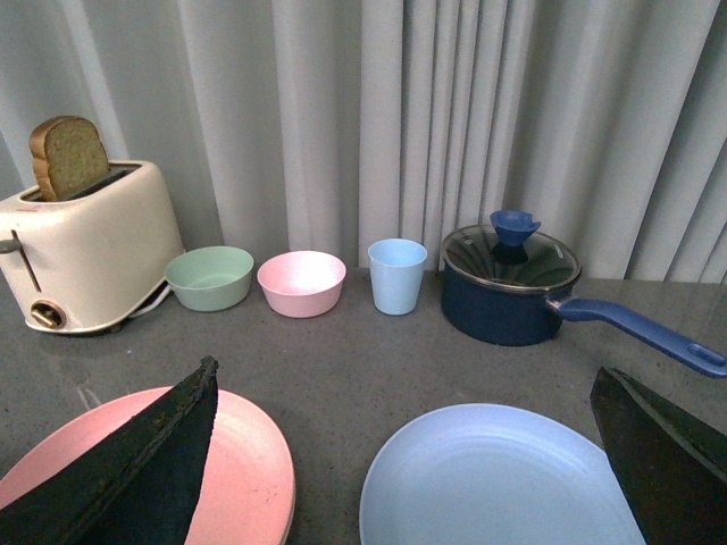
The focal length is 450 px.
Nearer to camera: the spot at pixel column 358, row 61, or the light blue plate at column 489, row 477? Comparing the spot at pixel column 358, row 61 and the light blue plate at column 489, row 477, the smaller distance from the camera belongs to the light blue plate at column 489, row 477.
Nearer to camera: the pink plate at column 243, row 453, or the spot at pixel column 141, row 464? Comparing the pink plate at column 243, row 453 and the spot at pixel column 141, row 464, the smaller distance from the camera belongs to the spot at pixel column 141, row 464.
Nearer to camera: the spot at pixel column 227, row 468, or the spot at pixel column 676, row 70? Comparing the spot at pixel column 227, row 468 and the spot at pixel column 676, row 70, the smaller distance from the camera belongs to the spot at pixel column 227, row 468.
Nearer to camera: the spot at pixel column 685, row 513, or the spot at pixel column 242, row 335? Comparing the spot at pixel column 685, row 513 and the spot at pixel column 242, row 335, the smaller distance from the camera belongs to the spot at pixel column 685, row 513.
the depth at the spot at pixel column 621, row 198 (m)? The spot at pixel column 621, row 198 sits 0.625m from the camera.
